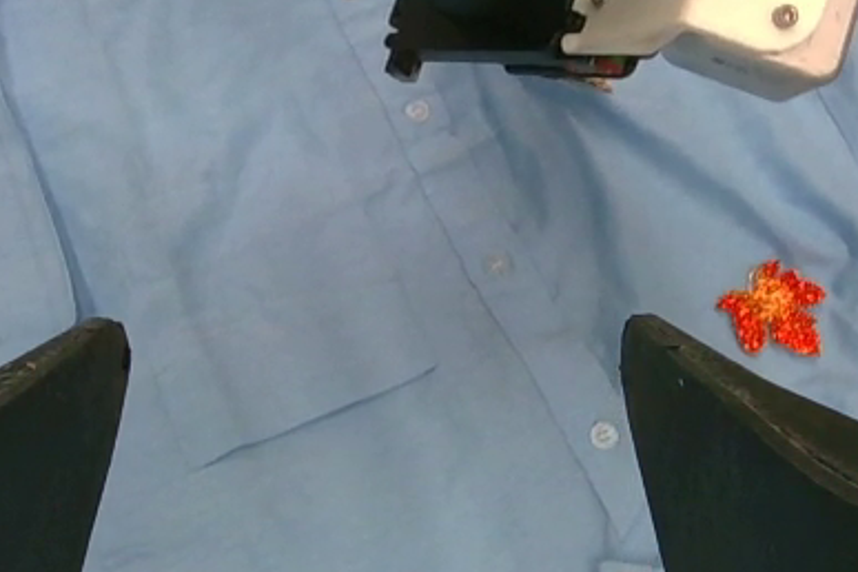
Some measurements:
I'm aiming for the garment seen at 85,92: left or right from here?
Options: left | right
left
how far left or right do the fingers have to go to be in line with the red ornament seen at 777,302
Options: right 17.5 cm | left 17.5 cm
right 17.5 cm
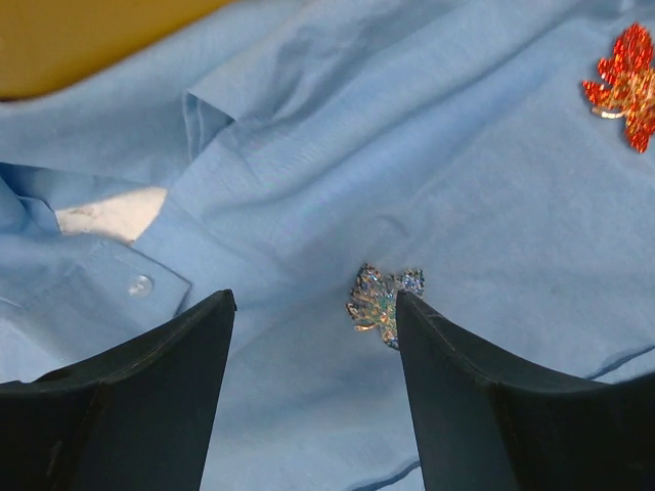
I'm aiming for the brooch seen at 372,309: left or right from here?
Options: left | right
right
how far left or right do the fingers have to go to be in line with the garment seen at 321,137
right 0.3 cm
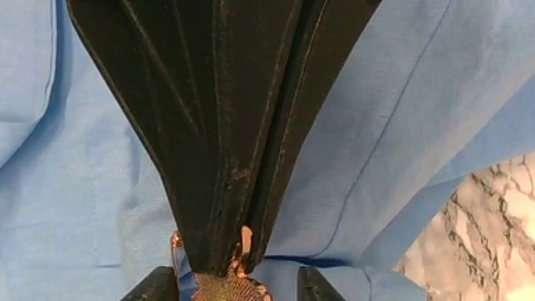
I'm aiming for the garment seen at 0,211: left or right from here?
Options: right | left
left
